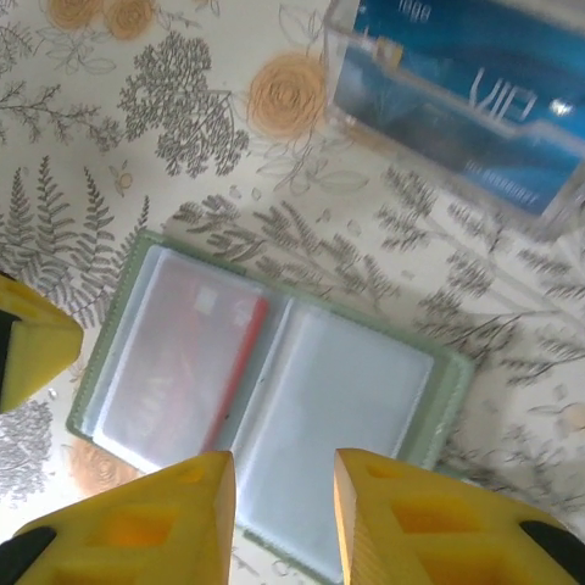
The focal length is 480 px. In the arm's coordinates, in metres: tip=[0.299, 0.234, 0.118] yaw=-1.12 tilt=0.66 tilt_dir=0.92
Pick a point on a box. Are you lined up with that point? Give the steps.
Box: at (510, 102)
Spot straight below the gripper: (364, 417)
Gap right in the picture ~ 0.055 m
Gap up in the picture ~ 0.103 m
Picture right, in the arm's axes = (cos(yaw), sin(yaw)) = (cos(-1.12), sin(-1.12)) = (0.436, -0.900)
Picture up, in the arm's axes = (-sin(yaw), cos(yaw)) = (0.900, 0.436)
Move = gap right * picture right + gap up * picture up = 0.055 * (0.436, -0.900) + 0.103 * (0.900, 0.436) = (0.117, -0.005) m
Goal = tip + move = (0.299, 0.234) + (0.117, -0.005) = (0.416, 0.229) m
Length of the move = sqrt(0.117**2 + (-0.005)**2) = 0.117 m
Lined up (within 0.02 m)? 0.117 >= 0.02, so no
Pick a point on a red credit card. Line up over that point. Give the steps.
Red credit card: at (200, 319)
Spot straight below the gripper: (364, 417)
Gap right in the picture ~ -0.069 m
Gap up in the picture ~ 0.040 m
Picture right, in the arm's axes = (cos(yaw), sin(yaw)) = (cos(-1.12), sin(-1.12)) = (0.436, -0.900)
Picture up, in the arm's axes = (-sin(yaw), cos(yaw)) = (0.900, 0.436)
Move = gap right * picture right + gap up * picture up = -0.069 * (0.436, -0.900) + 0.040 * (0.900, 0.436) = (0.006, 0.080) m
Goal = tip + move = (0.299, 0.234) + (0.006, 0.080) = (0.305, 0.314) m
Length of the move = sqrt(0.006**2 + 0.080**2) = 0.080 m
Lined up already (within 0.02 m)? 0.080 >= 0.02, so no
